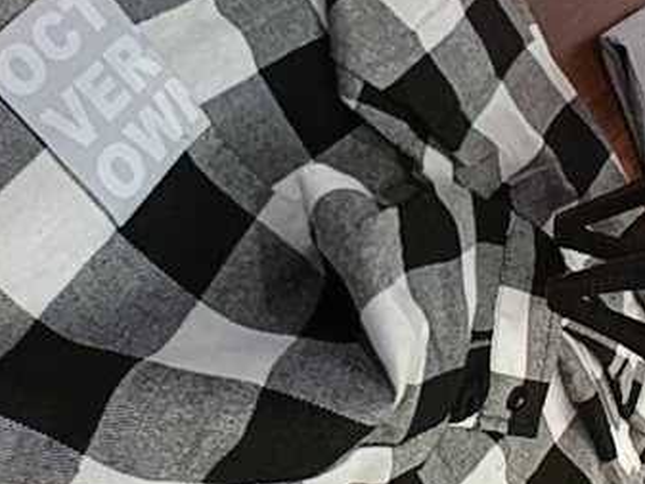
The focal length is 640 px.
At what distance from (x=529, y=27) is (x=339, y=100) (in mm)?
136

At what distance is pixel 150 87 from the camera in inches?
7.86

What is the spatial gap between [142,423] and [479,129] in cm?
19.3

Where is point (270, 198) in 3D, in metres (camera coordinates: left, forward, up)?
(0.019, 0.235, 0.016)

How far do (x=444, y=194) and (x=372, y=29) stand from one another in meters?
0.075

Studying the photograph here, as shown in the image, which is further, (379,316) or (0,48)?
(379,316)

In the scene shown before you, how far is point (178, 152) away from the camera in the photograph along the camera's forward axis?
0.210 meters

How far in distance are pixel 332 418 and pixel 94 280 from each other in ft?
0.275

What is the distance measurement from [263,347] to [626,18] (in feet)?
1.294

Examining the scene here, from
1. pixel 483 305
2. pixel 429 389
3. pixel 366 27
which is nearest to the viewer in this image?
pixel 429 389

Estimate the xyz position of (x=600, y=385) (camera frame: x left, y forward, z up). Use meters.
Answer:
(-0.148, 0.321, -0.080)

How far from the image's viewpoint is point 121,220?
0.195m

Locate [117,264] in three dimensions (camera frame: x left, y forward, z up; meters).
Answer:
(0.064, 0.194, -0.008)

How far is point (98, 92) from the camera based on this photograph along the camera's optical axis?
0.614 feet

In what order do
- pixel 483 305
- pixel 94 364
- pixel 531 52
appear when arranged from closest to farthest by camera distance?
pixel 94 364
pixel 483 305
pixel 531 52

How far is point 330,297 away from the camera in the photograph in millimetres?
234

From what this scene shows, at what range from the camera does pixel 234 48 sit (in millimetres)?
232

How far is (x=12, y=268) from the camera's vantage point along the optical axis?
170 millimetres

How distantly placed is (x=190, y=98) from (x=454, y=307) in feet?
0.416

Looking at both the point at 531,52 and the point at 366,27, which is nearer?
the point at 366,27

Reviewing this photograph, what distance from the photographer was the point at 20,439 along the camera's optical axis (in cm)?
15.1

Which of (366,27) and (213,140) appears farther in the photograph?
(366,27)

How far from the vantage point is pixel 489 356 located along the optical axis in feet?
0.899
